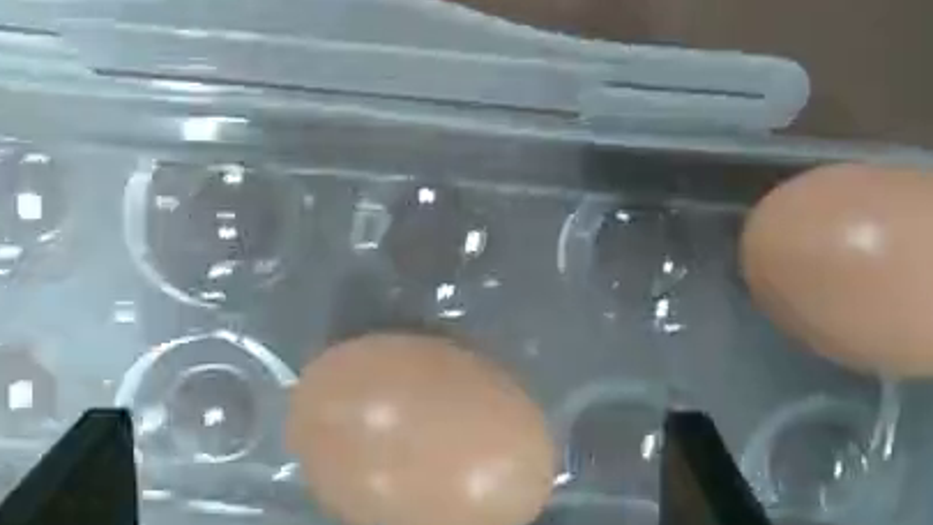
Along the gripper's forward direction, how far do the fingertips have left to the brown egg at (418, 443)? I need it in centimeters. 1.9 centimeters
